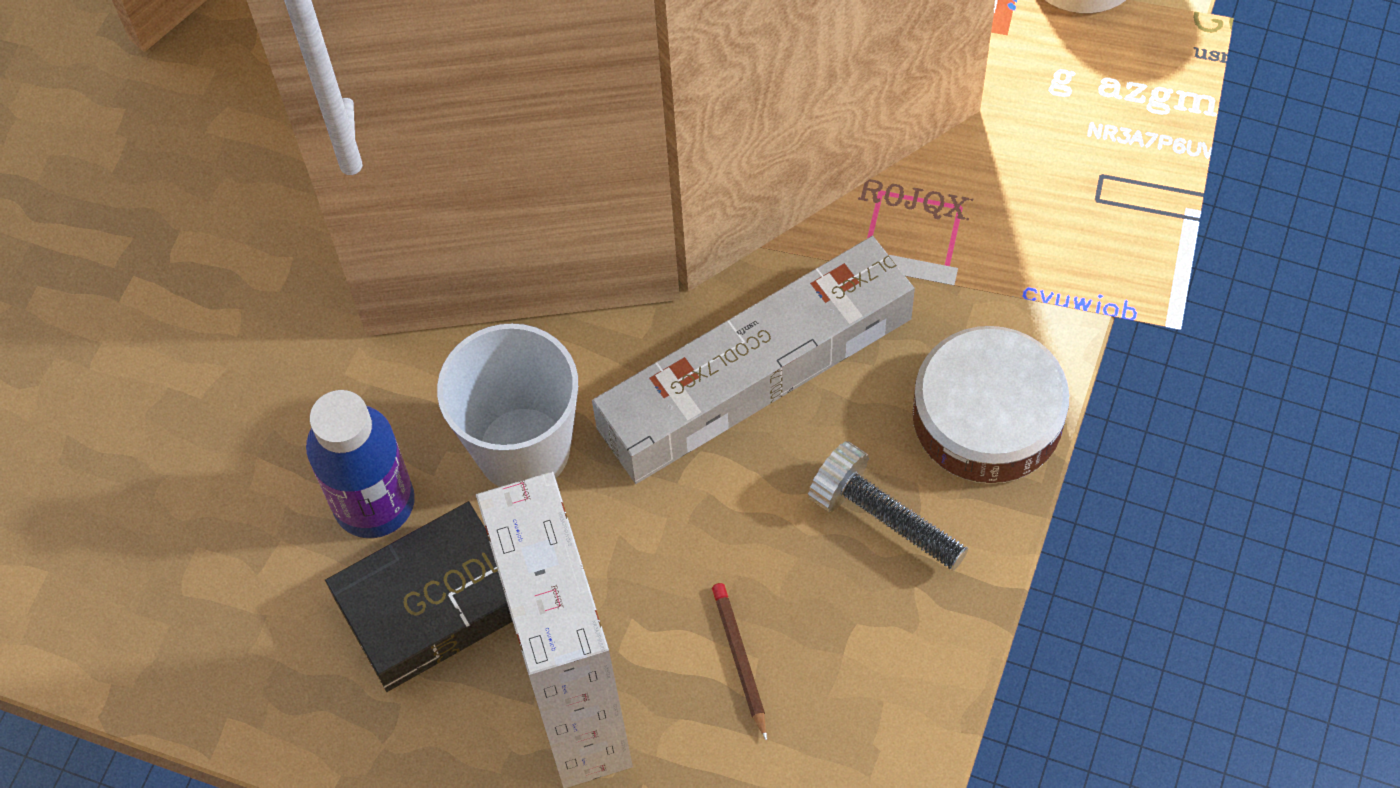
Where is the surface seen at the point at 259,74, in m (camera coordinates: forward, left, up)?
(1.382, 0.273, 0.198)

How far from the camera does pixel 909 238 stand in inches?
51.71

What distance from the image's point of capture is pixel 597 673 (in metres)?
1.036

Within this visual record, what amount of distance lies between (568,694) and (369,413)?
21.3 cm

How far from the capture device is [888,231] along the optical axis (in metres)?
1.316

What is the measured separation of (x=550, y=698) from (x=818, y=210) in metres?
0.400

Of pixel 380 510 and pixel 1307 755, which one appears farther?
pixel 1307 755

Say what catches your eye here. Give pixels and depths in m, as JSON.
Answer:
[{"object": "pencil", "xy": [740, 656], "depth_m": 1.194}, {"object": "can", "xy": [990, 404], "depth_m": 1.225}]

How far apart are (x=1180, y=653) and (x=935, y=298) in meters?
0.826

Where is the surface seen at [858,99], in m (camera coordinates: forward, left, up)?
(1.245, -0.089, 0.165)

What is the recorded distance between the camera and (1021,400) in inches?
48.24

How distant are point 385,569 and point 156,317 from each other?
231 millimetres

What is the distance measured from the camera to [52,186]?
4.431ft

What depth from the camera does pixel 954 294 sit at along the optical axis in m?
1.296

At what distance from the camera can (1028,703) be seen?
6.539ft

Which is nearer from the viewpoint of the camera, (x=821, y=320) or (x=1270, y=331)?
(x=821, y=320)

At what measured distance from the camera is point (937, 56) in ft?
4.142

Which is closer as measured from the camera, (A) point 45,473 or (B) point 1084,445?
(A) point 45,473
